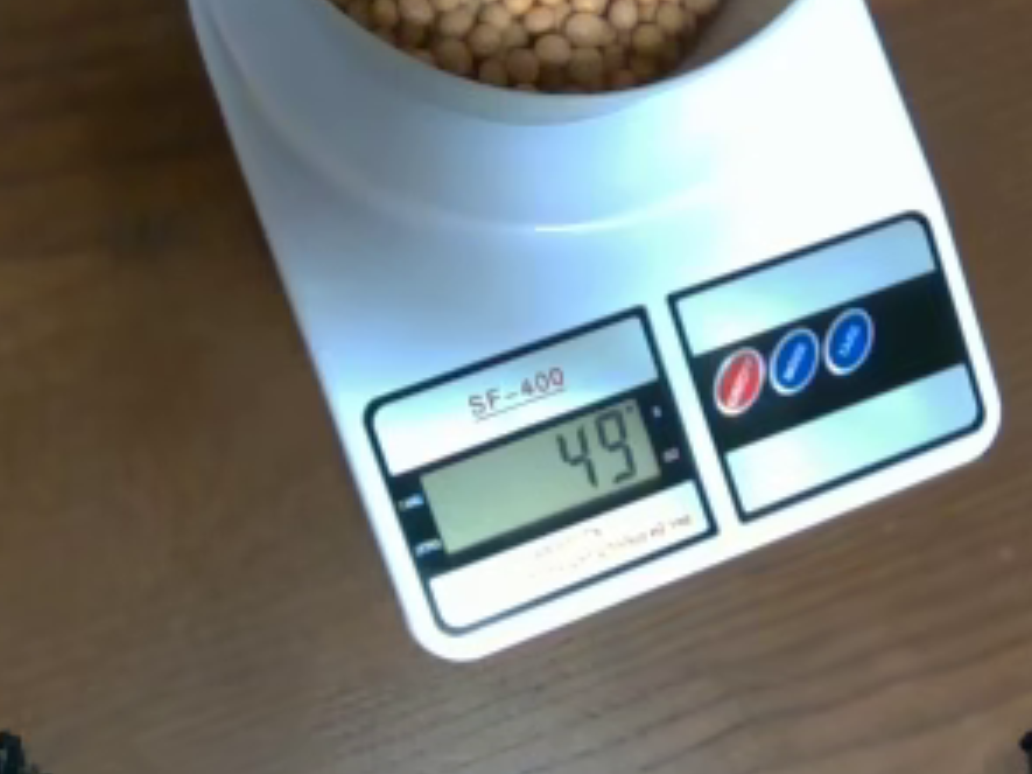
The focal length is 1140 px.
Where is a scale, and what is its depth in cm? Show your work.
Position in the image: (631, 299)
Edges: (278, 259), (881, 43)
Size in pixels = sqrt((881 - 278)^2 + (259 - 43)^2) = 641 px
Actual size ≈ 15.1 cm
Depth = focal length * actual size / size in pixels = 1140 * 15.1 / 641 = 26.9 cm
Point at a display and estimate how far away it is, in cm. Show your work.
Position in the image: (578, 460)
Edges: (435, 515), (648, 435)
Size in pixels = sqrt((648 - 435)^2 + (515 - 435)^2) = 228 px
Actual size ≈ 5.1 cm
Depth = focal length * actual size / size in pixels = 1140 * 5.1 / 228 = 25.5 cm
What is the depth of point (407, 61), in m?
0.20
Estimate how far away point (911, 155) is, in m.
0.27
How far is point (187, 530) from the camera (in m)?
0.26
